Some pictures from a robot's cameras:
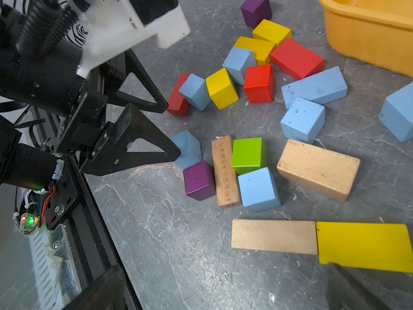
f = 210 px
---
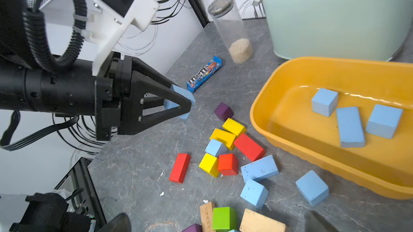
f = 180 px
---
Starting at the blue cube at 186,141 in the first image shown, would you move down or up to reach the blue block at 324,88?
Up
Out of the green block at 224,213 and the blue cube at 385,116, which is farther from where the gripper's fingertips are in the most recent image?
The blue cube
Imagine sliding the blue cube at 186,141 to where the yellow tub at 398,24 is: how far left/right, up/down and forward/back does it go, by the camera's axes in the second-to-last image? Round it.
0.17 m to the right, 0.08 m up, 0.09 m back
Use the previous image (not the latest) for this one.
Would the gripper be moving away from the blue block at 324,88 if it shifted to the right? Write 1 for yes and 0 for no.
0
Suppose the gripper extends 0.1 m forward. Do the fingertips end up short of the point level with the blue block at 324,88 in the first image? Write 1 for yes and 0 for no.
1
